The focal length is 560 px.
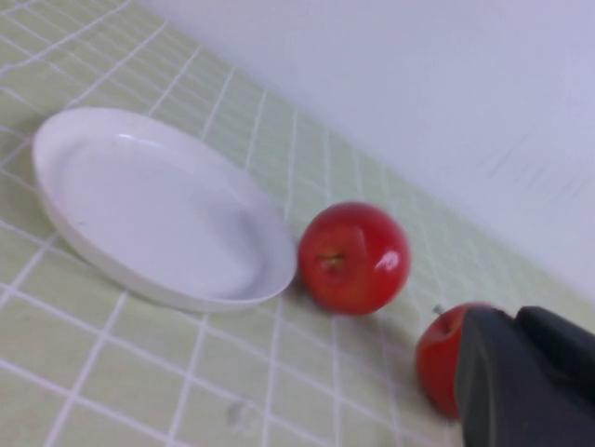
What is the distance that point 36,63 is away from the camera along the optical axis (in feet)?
1.465

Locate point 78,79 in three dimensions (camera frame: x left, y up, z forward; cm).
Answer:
(17.7, 12.5, 46.7)

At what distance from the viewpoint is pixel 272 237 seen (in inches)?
16.84

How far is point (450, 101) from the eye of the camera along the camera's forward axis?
2.408 feet

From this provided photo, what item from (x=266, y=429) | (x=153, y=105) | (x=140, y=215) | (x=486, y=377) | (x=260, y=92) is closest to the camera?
(x=486, y=377)

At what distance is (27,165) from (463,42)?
0.541m

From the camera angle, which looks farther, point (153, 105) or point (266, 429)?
point (153, 105)

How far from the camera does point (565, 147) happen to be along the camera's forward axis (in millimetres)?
767

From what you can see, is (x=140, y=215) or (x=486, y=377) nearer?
(x=486, y=377)

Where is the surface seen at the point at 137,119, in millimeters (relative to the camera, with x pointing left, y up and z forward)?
(119, 85, 430)

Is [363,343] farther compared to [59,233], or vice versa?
[363,343]

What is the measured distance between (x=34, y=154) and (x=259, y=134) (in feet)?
1.007

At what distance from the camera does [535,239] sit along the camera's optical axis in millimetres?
847

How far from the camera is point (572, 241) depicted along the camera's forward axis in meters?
0.848

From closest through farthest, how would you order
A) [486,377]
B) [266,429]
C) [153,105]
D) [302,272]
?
1. [486,377]
2. [266,429]
3. [302,272]
4. [153,105]

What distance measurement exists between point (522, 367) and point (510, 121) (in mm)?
727

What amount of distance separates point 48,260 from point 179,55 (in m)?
0.406

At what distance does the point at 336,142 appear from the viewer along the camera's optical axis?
0.735 meters

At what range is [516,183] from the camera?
79.7cm

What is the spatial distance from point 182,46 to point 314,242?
381mm

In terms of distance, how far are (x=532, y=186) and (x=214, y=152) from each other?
523 millimetres

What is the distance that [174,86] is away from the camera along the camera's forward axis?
1.869 ft

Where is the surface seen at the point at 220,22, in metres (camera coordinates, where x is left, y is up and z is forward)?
(0.090, 0.256, 0.693)
